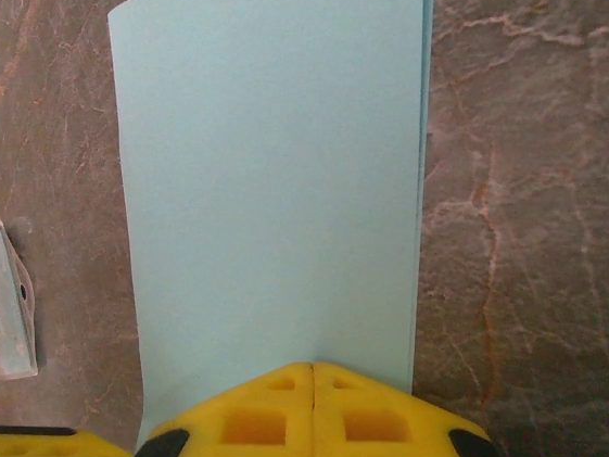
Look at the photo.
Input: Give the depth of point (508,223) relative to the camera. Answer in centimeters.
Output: approx. 7.1 cm
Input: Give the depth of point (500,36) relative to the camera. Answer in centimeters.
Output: approx. 6.8 cm
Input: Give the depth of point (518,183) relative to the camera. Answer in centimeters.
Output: approx. 6.9 cm
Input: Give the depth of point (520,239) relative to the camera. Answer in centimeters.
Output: approx. 7.0 cm
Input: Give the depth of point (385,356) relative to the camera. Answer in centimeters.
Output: approx. 8.6 cm
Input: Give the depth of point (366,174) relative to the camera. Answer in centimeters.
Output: approx. 8.2 cm
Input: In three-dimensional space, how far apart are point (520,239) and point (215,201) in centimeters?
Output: approx. 6.8 cm
